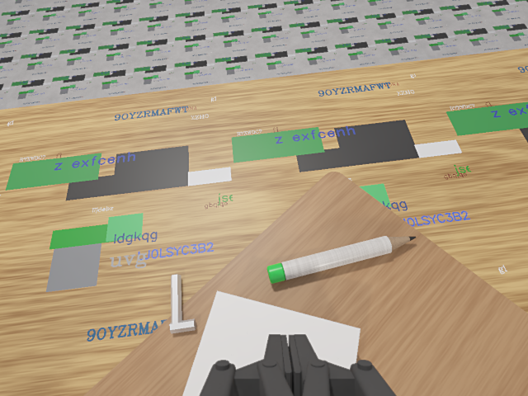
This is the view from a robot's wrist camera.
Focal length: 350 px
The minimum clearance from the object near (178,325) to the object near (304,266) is 0.057 metres.
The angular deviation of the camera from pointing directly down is 29°.
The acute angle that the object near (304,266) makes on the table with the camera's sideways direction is 14°.
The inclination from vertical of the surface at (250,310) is 90°.
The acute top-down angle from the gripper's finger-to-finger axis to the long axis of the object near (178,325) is 82°.
